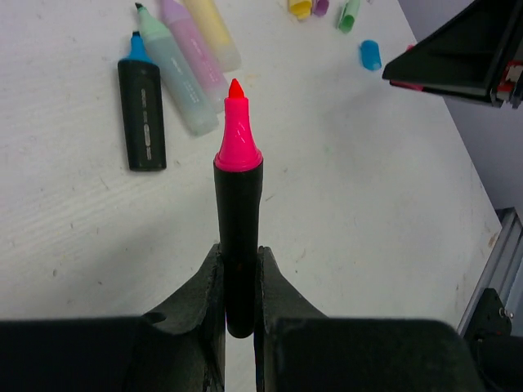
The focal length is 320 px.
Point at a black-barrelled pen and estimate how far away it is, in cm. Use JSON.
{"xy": [238, 205], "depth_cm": 10.3}
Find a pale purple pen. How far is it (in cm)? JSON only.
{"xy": [197, 58], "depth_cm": 24.0}
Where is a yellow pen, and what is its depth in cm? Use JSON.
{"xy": [214, 33], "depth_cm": 25.5}
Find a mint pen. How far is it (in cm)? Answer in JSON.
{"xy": [173, 82], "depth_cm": 22.7}
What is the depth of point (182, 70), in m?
0.230
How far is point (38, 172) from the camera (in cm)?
18.0
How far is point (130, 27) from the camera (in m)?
0.228
